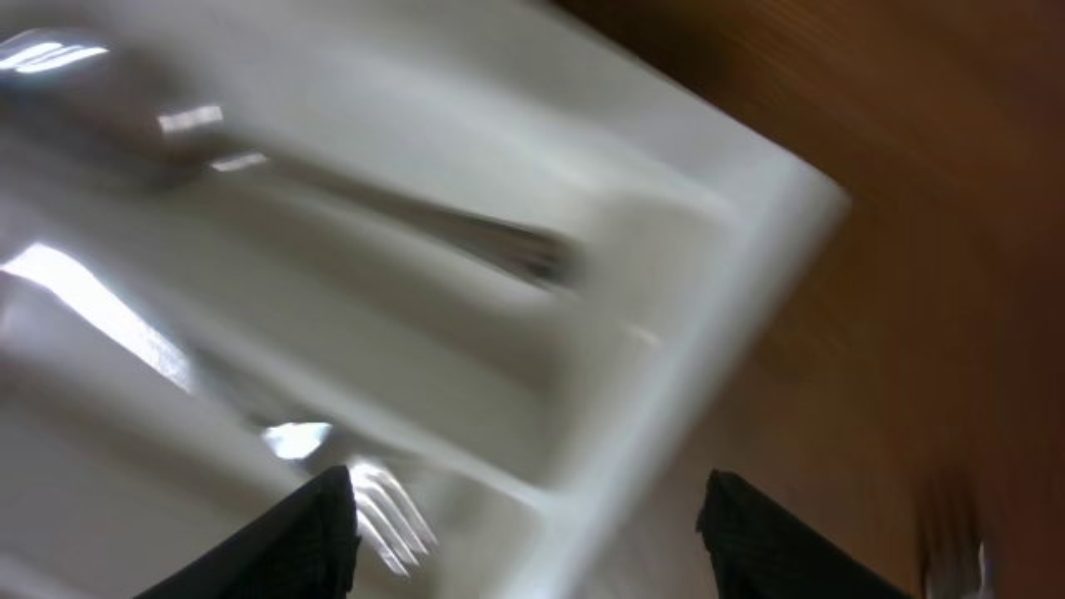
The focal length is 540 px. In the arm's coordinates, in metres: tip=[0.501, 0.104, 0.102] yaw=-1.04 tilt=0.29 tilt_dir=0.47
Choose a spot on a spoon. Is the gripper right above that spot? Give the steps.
Spoon: pixel (94, 100)
Spot straight below the gripper: (523, 352)
Gap right in the image ≈ -0.148 m
Gap up in the image ≈ 0.088 m
Image right, in the arm's axes = (cos(yaw), sin(yaw)) = (cos(-1.04), sin(-1.04)) = (0.506, -0.862)
Image up, in the arm's axes = (-sin(yaw), cos(yaw)) = (0.862, 0.506)
Move = gap right × image right + gap up × image up = -0.148 × (0.506, -0.862) + 0.088 × (0.862, 0.506) = (0.001, 0.172) m
Goal = tip + move = (0.501, 0.104) + (0.001, 0.172) = (0.502, 0.276) m
Distance to move = √(0.001² + 0.172²) = 0.172 m
Lined up (within 0.02 m)? 0.172 ≥ 0.02, so no
